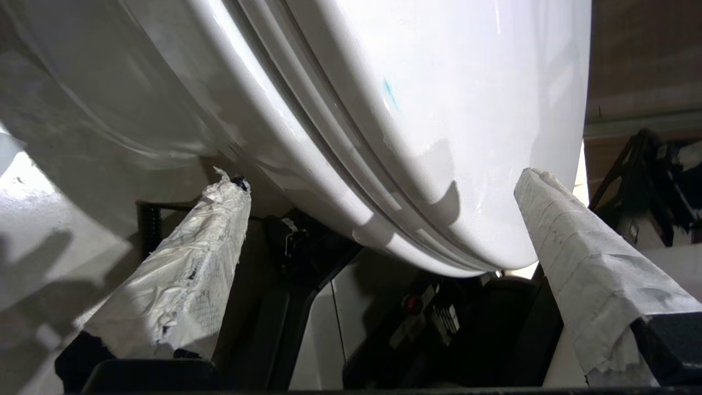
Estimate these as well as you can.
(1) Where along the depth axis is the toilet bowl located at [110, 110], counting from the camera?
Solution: 41.4 centimetres
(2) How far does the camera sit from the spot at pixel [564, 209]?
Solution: 9.7 centimetres
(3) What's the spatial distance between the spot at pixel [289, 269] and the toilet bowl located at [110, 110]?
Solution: 28.2 centimetres
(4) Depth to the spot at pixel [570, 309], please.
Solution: 9.0 centimetres
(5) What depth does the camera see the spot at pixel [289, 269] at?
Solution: 43.4 centimetres
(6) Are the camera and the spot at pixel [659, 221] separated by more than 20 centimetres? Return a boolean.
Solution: True
